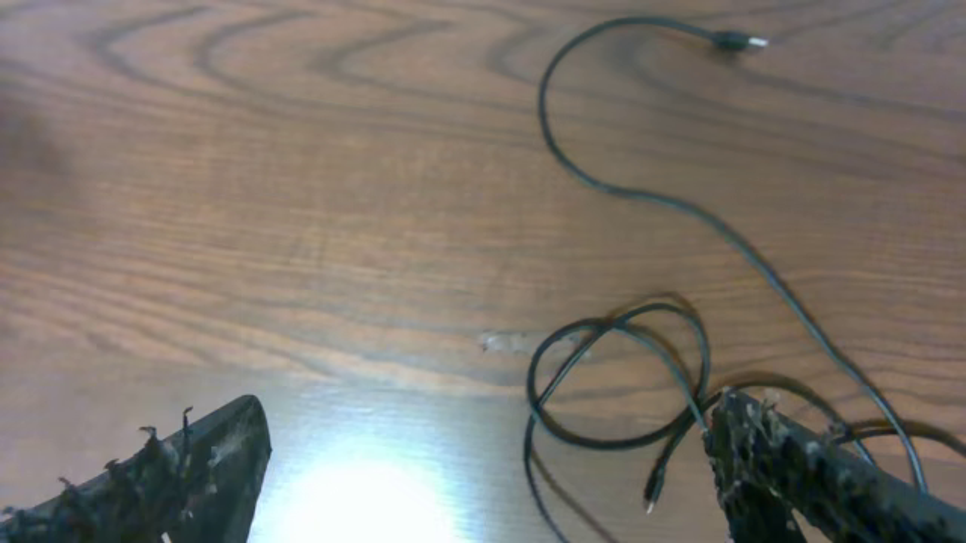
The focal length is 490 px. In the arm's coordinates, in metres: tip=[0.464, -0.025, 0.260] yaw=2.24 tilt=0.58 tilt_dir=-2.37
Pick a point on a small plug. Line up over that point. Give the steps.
Small plug: pixel (729, 39)
Spot straight below the gripper: (504, 370)
Gap right in the picture ≈ 0.168 m
Gap up in the picture ≈ 0.243 m
Picture right, in the arm's axes = (cos(yaw), sin(yaw)) = (cos(2.24), sin(2.24)) = (-0.620, 0.784)
Picture up, in the arm's axes = (-sin(yaw), cos(yaw)) = (-0.784, -0.620)
Move = gap right · picture right + gap up · picture up = 0.168 · (-0.620, 0.784) + 0.243 · (-0.784, -0.620) = (-0.295, -0.019) m
New position = tip + move = (0.464, -0.025) + (-0.295, -0.019) = (0.169, -0.044) m
Distance to move = √((-0.295)² + (-0.019)²) = 0.296 m
Lined up to begin with (within 0.02 m)? 0.296 ≥ 0.02, so no
